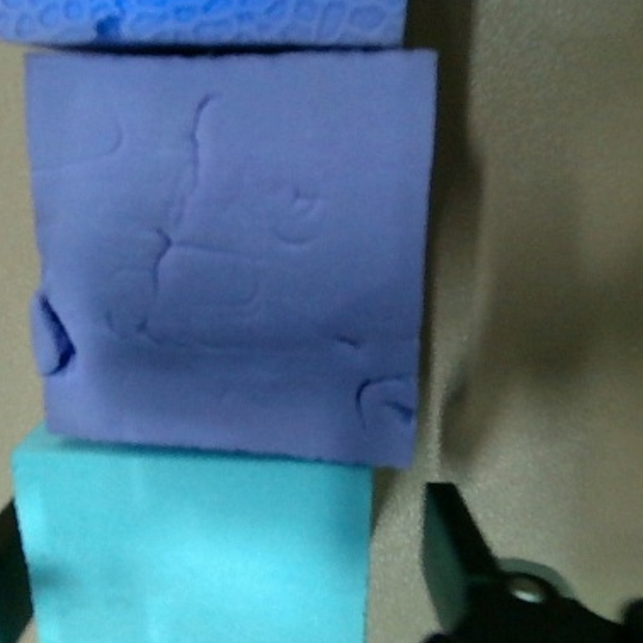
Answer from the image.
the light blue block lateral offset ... 5 mm left
